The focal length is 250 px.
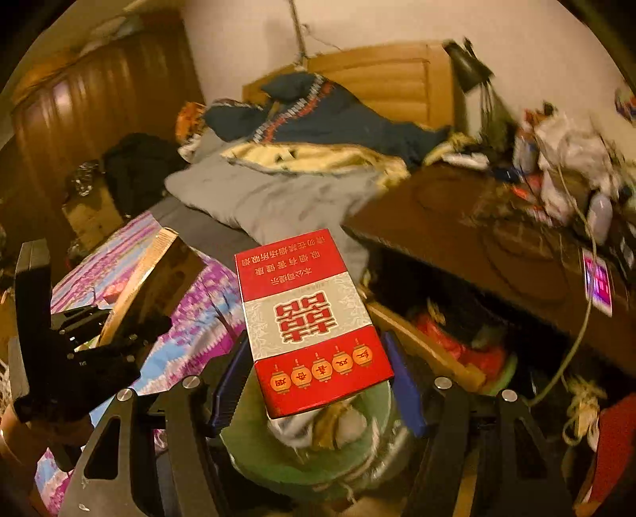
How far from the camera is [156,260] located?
0.170 metres

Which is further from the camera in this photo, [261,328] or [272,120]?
[272,120]

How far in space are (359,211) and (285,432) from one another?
42.4cm

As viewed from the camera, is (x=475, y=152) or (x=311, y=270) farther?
(x=475, y=152)

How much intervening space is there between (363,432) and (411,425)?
307 mm

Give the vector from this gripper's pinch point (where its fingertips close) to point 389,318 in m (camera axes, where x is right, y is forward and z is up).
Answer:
(0.107, 0.226, -0.036)

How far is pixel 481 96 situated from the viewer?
0.560 m

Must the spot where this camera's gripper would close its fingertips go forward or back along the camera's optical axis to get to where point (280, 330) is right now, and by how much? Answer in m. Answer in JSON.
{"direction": "back", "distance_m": 0.022}

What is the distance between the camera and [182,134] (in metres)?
1.561

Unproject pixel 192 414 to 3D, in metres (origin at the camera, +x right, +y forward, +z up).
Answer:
(-0.041, 0.062, -0.047)

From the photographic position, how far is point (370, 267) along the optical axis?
0.468 metres

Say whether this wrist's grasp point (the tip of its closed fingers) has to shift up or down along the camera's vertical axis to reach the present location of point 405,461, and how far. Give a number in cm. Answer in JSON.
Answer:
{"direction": "down", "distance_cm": 19.5}

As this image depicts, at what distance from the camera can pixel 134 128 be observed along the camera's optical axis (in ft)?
4.758

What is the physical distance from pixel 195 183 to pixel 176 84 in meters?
1.744

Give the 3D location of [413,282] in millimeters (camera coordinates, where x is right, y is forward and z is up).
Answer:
(224, 540, -28)

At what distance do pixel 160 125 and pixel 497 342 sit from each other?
2705mm

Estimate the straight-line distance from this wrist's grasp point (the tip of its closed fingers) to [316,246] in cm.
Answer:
5.0

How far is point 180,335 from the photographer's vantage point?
0.447 metres

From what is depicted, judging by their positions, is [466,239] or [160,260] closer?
[160,260]

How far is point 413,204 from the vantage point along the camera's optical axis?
46.0cm

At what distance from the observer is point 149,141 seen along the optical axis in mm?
1503

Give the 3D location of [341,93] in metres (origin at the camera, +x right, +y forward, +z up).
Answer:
(0.106, 0.879, 0.794)

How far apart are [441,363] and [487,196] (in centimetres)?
41.0

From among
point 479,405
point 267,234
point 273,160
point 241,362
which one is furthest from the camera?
point 273,160

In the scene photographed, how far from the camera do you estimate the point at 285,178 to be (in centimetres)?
75.6

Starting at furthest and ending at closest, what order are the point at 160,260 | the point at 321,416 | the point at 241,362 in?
the point at 321,416 → the point at 160,260 → the point at 241,362
